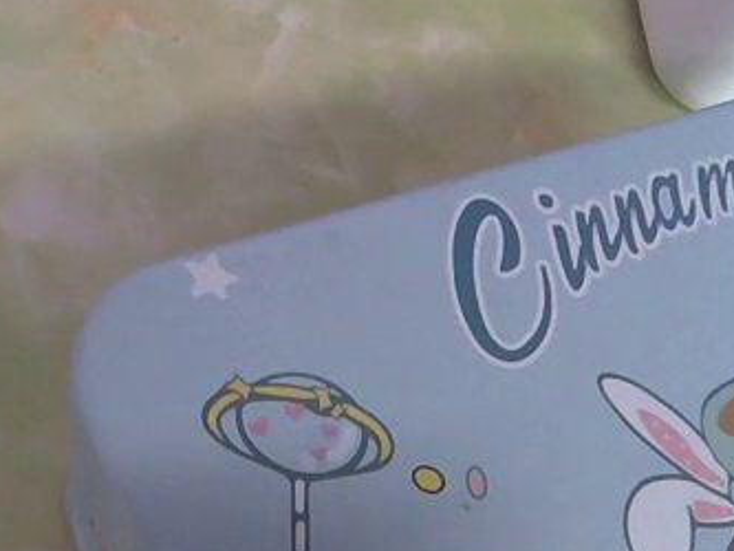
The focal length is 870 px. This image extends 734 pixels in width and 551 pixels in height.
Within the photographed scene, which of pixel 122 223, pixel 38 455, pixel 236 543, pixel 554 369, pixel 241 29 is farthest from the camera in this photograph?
pixel 241 29

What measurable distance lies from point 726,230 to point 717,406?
0.03 meters

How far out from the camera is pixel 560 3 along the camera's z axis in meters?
0.27

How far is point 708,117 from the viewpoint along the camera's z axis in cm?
14.4

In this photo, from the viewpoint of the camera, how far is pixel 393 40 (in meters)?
0.23

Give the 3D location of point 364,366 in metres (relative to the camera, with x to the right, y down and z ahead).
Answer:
(0.000, 0.011, 0.102)

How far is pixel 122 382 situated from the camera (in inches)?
3.62

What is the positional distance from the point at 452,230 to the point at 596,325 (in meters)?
0.02

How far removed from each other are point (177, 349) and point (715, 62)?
200 mm

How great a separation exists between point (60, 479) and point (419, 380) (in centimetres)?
8.4

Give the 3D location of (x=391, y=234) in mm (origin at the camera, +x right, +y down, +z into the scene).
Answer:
(3, -5, 113)

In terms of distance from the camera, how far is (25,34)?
193 millimetres

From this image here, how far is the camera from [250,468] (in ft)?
0.30

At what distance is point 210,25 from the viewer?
213 millimetres

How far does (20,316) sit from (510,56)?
150mm

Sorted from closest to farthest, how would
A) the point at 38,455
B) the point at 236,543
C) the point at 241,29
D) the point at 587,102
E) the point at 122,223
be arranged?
1. the point at 236,543
2. the point at 38,455
3. the point at 122,223
4. the point at 241,29
5. the point at 587,102

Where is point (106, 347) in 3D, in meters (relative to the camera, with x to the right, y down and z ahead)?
(-0.029, 0.008, 0.093)

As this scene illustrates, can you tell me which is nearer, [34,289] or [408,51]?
[34,289]

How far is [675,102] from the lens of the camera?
0.27m

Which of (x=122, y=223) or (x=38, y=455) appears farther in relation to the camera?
(x=122, y=223)

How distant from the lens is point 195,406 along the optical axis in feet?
0.31

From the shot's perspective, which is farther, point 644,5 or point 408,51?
point 644,5

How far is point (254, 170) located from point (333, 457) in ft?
0.38
